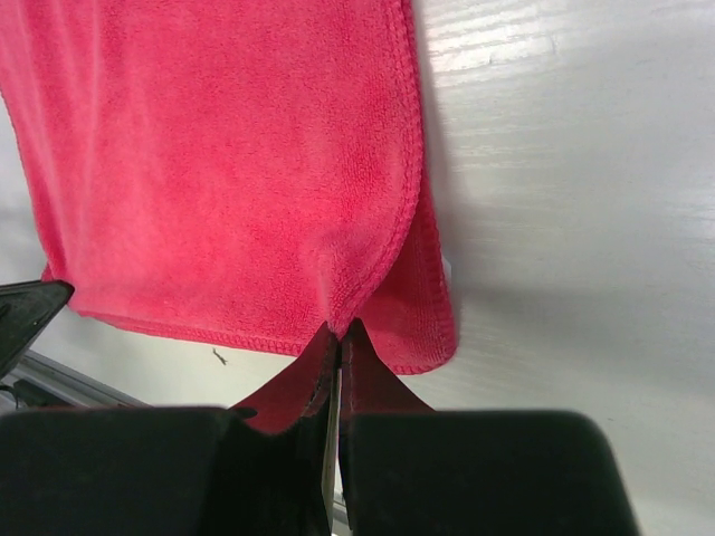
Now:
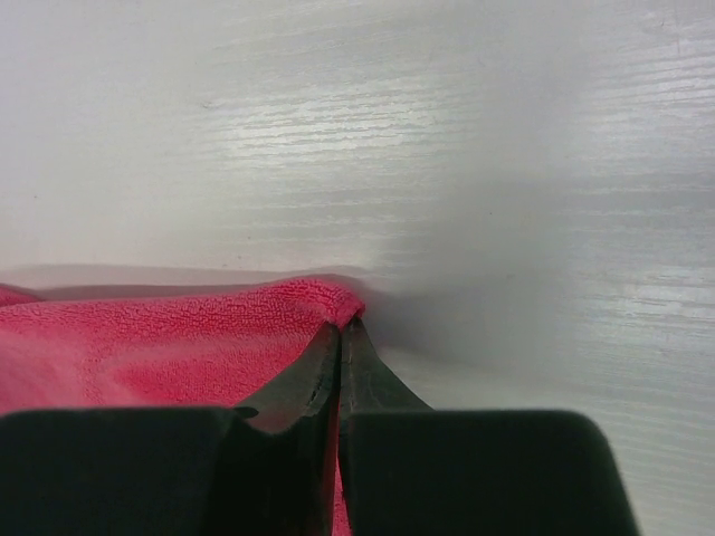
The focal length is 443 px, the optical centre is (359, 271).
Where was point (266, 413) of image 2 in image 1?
on the gripper
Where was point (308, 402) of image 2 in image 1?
on the gripper
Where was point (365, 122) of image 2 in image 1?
out of view
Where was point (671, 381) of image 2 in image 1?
out of view
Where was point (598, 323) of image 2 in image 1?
out of view
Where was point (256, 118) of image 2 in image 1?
out of view
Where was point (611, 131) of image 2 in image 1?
out of view
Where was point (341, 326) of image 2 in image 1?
on the gripper
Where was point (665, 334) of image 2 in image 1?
out of view
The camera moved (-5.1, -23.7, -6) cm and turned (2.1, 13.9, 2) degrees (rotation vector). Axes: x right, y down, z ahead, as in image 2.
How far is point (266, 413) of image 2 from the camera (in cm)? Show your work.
Same point in image 1: it moves with the camera, so can't triangulate
Depth by eye: about 7.1 cm
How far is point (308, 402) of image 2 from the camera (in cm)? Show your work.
Same point in image 1: it moves with the camera, so can't triangulate
Depth by eye: about 7.9 cm
